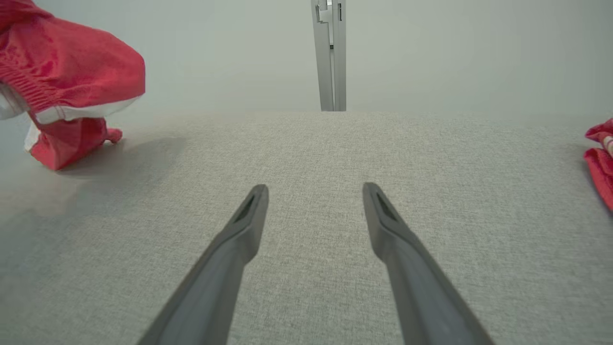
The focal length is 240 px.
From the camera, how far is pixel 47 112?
192mm

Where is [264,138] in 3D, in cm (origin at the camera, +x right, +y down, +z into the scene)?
(-5.5, -4.5, 31.8)

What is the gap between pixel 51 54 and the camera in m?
0.193

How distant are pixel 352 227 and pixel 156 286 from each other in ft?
0.498

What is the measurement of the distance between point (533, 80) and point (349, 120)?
1.702 ft

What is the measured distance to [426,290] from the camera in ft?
0.202

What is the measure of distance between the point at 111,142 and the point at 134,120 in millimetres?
105

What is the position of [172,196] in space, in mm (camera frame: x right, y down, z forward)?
(-137, 26, 243)

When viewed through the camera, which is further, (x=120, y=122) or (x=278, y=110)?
(x=278, y=110)

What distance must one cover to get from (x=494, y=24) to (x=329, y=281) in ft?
2.109

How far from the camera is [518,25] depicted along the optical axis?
0.477 metres

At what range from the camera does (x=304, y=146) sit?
0.947 feet

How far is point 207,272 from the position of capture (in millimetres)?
66

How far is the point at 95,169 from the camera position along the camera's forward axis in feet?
1.033

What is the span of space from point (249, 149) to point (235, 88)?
51.3cm

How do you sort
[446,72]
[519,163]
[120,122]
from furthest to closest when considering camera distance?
[446,72], [120,122], [519,163]

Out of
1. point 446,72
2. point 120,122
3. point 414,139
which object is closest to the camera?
point 414,139

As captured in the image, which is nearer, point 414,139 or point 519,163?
point 519,163

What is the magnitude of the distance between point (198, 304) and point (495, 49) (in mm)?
711

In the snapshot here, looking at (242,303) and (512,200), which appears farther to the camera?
(512,200)

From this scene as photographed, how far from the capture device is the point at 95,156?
1.142 feet

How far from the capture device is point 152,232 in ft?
0.685

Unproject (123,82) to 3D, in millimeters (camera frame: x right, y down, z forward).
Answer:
(-183, -90, 233)
